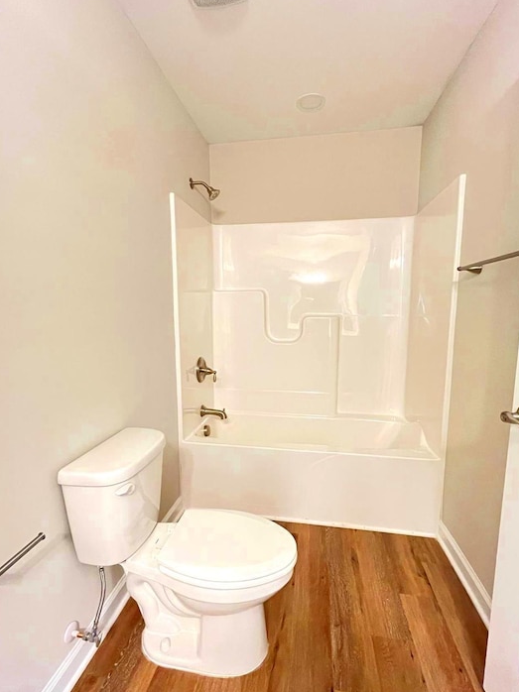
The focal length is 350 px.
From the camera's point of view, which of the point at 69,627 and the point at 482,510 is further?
the point at 482,510

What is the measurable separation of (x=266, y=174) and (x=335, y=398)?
167 centimetres

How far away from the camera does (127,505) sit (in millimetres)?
1089

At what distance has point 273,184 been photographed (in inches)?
98.2

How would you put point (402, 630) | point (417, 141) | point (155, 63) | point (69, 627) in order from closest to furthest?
point (69, 627), point (402, 630), point (155, 63), point (417, 141)

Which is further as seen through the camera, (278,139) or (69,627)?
(278,139)

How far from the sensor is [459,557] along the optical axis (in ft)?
5.25

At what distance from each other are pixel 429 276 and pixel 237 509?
1.77 metres

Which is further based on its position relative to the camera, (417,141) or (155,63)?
(417,141)

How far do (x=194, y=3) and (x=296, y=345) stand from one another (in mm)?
1866

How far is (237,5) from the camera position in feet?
4.45

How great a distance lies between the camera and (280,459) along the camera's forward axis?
196 cm

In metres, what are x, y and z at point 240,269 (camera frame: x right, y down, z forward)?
(-0.15, -0.57, 2.62)

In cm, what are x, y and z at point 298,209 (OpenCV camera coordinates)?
(27, -96, 251)

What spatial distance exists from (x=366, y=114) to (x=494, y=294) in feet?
4.67

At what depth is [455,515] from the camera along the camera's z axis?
167 cm

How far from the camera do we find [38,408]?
95 centimetres

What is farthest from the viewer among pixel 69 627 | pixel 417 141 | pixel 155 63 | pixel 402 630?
pixel 417 141

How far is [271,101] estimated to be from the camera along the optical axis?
199cm

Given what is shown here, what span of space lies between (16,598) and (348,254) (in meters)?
2.44

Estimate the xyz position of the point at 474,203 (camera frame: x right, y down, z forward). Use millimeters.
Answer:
(922, -611, 1554)

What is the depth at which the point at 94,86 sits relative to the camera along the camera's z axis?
3.93ft

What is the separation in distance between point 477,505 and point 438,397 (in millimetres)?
593
